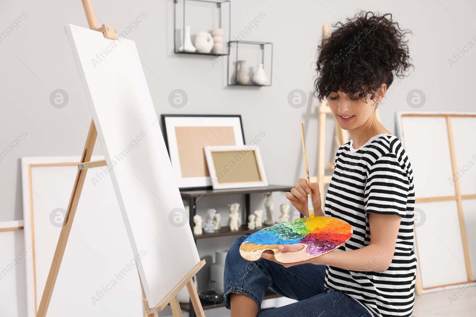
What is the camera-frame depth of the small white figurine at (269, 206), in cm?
252.9
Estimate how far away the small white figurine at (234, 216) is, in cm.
242.0
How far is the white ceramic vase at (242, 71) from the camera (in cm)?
252.0
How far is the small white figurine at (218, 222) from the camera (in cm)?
240.8
